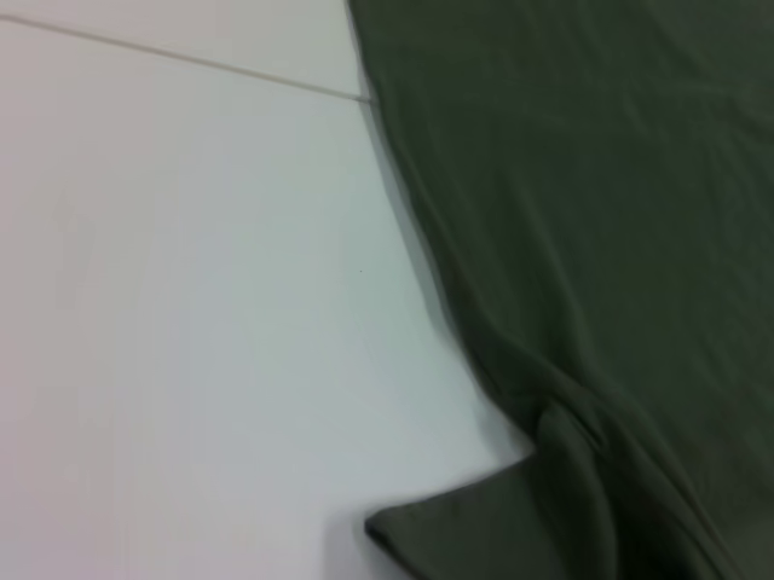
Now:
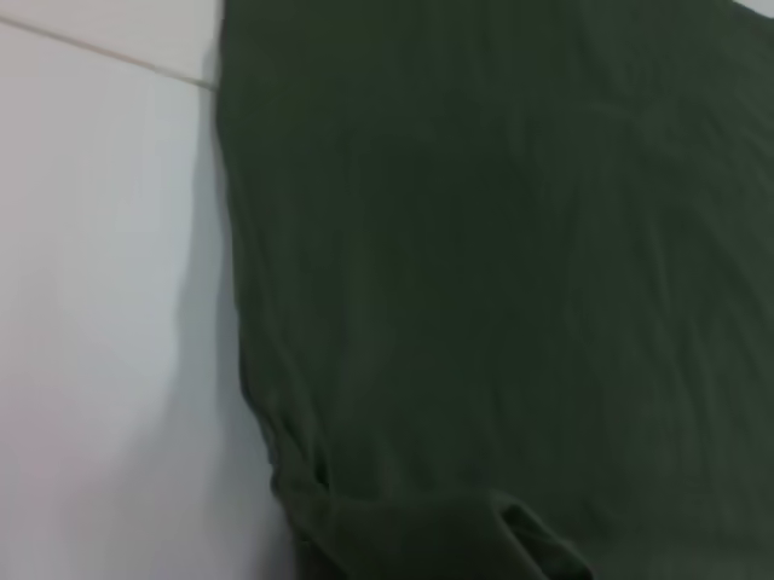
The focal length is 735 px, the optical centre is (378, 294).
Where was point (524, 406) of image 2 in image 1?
[735, 360]
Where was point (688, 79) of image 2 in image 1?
[770, 59]
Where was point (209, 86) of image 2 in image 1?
[366, 100]
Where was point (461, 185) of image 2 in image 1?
[607, 166]
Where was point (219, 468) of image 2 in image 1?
[480, 437]
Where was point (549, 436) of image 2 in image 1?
[769, 387]
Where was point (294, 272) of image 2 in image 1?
[489, 254]
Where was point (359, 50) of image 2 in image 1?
[483, 60]
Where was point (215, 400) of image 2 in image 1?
[457, 375]
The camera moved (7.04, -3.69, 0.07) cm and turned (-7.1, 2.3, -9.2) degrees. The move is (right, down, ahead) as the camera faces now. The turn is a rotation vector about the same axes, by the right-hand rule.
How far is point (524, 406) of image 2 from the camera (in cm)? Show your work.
Match in image 1: (735, 360)
Lens distortion: small
Without the rotation = (735, 360) rotated by (7.1, -2.3, 9.2) degrees = (689, 321)
Disparity in x = 689 - 524 = 165 px
Pixels from centre = 689 - 378 = 311 px
Depth = (focal length × move right - pixels from centre × move ahead) / disparity = (735 × 7.04 - 311 × 0.07) / 165 = (5174.4 - 21.77) / 165 = 5152.63 / 165 = 31.2 cm
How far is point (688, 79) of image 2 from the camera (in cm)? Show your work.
Match in image 1: (770, 59)
Lens distortion: small
Without the rotation = (770, 59) rotated by (7.1, -2.3, 9.2) degrees = (789, 27)
Disparity in x = 789 - 688 = 101 px
Pixels from centre = 789 - 378 = 411 px
Depth = (focal length × move right - pixels from centre × move ahead) / disparity = (735 × 7.04 - 411 × 0.07) / 101 = (5174.4 - 28.77) / 101 = 5145.63 / 101 = 50.9 cm
